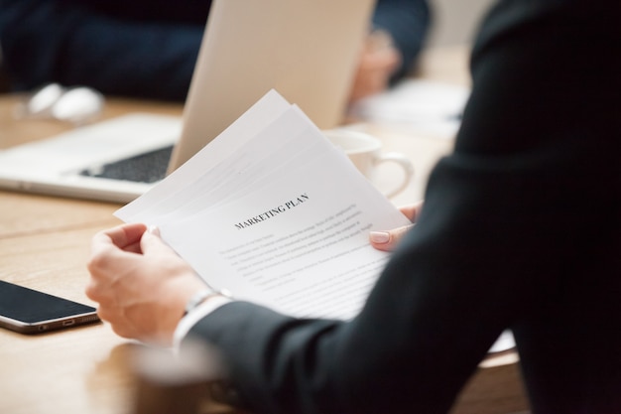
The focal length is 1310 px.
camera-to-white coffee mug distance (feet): 5
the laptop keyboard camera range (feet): 6
